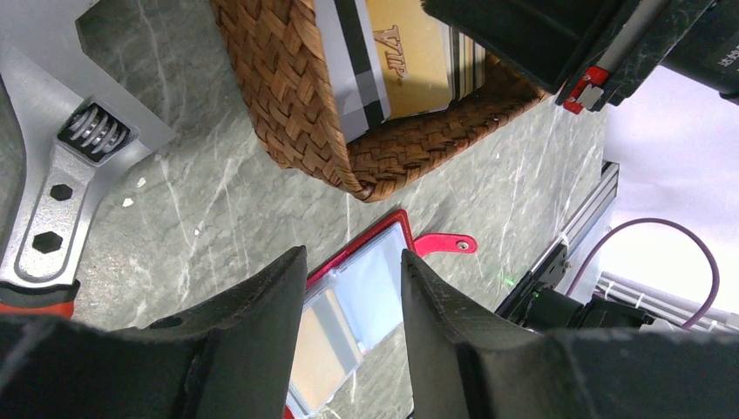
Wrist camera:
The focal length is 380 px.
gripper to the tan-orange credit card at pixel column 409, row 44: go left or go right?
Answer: right
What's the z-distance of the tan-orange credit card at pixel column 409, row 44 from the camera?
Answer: 21.2 cm
